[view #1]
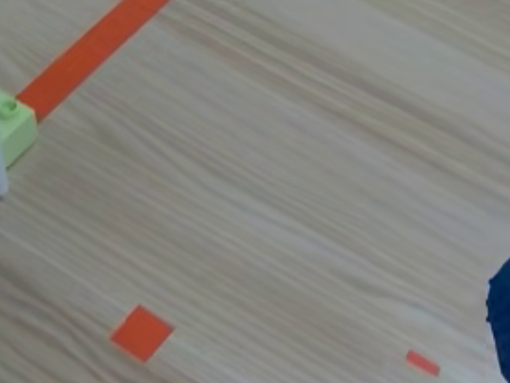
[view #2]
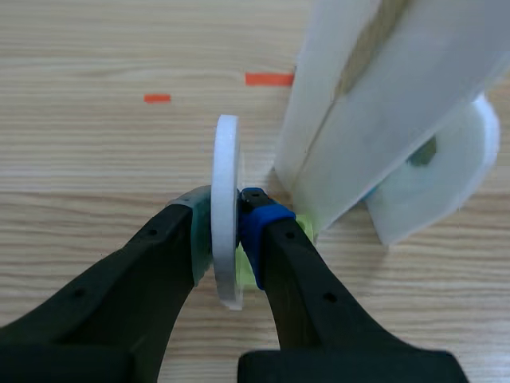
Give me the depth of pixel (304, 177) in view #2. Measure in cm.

The depth is 15.6 cm.

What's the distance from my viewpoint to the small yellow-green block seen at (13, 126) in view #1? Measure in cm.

Looks like 33.3 cm.

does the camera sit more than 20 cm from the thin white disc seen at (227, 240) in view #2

Nope

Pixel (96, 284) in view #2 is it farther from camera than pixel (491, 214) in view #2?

Nope

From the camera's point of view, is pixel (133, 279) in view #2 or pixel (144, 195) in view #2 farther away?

Pixel (144, 195) in view #2 is the farther one.

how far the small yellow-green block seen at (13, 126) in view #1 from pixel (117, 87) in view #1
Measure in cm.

Close to 6.3 cm.

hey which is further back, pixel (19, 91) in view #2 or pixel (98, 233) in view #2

Probably pixel (19, 91) in view #2.

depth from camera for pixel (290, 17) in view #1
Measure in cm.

It's 42.1 cm away.

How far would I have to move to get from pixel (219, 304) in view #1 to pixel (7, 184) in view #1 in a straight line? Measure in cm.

The distance is about 11.3 cm.

